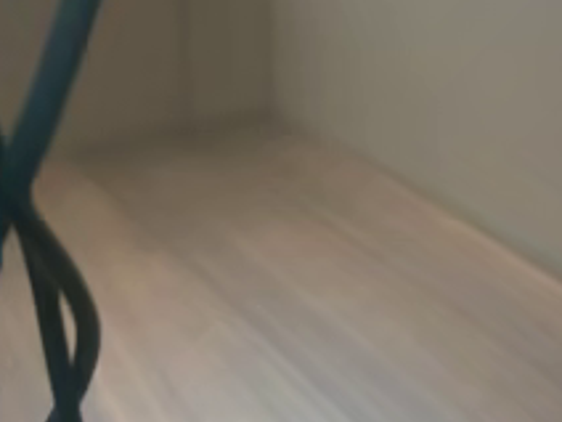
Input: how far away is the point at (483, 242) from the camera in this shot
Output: 77.9 centimetres
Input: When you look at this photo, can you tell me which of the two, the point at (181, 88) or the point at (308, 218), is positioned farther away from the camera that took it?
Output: the point at (181, 88)
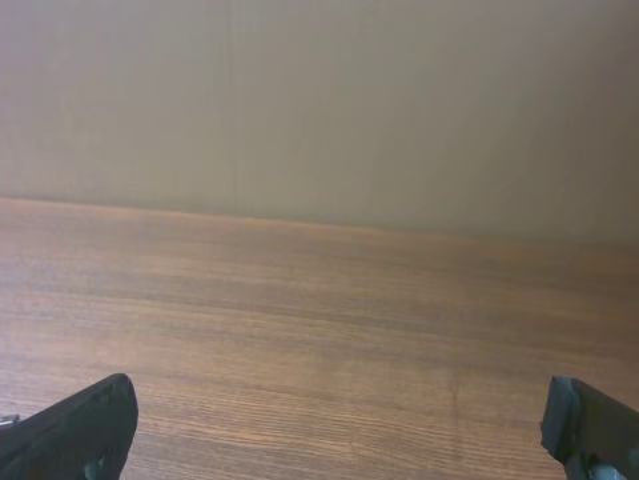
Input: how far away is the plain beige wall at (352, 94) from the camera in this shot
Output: 57.1 centimetres
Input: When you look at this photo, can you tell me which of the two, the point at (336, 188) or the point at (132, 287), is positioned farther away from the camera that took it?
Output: the point at (336, 188)
